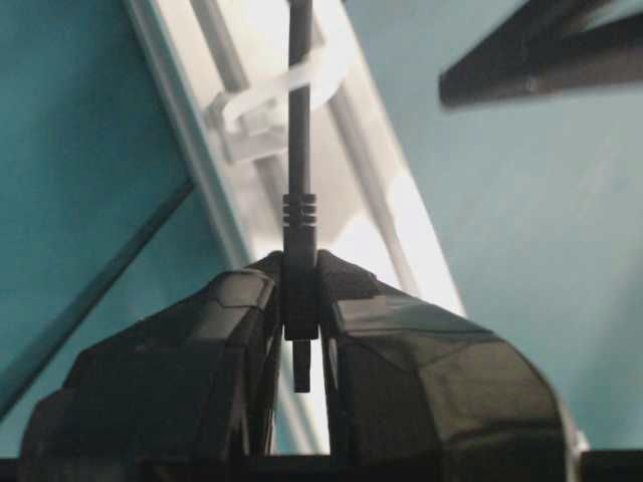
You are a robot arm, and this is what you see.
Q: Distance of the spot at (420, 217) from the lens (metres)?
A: about 0.192 m
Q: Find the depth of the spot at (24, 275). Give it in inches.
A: about 7.2 in
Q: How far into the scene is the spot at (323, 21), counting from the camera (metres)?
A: about 0.184 m
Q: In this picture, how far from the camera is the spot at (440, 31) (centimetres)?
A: about 24.7 cm
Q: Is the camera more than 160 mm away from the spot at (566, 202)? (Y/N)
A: Y
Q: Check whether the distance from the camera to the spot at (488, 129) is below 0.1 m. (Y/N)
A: N
